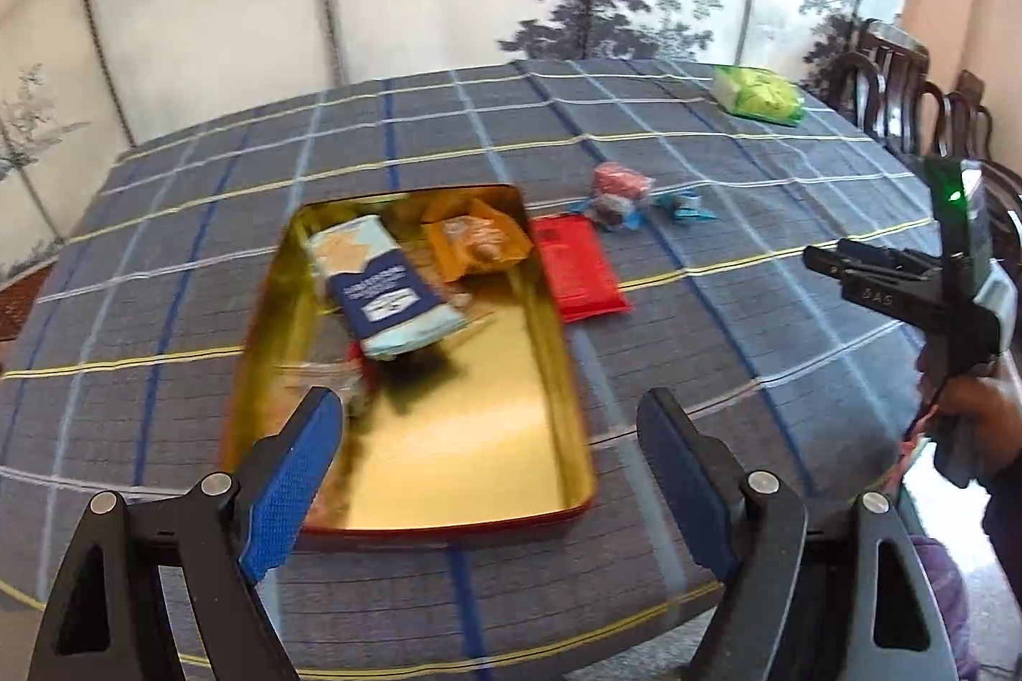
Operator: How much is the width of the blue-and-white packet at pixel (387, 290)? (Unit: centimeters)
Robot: 5.4 centimetres
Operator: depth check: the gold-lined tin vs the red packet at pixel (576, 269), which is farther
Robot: the red packet
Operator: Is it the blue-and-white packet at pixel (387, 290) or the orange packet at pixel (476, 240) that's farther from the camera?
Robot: the orange packet
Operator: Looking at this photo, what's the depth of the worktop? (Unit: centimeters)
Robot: 28.1 centimetres
